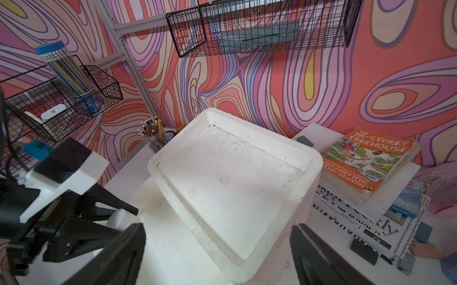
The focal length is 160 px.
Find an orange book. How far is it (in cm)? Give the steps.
Location: (364, 158)
Edges: (347, 134), (388, 180)
Size in the image = sqrt((388 - 347)^2 + (180 - 134)^2) = 62 px
Actual size: about 14.8 cm
Depth = focal length * actual size / size in the image = 160 * 14.8 / 62 = 38.2 cm
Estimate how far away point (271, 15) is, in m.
0.438
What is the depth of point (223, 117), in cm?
35.7
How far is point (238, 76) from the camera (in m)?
0.591
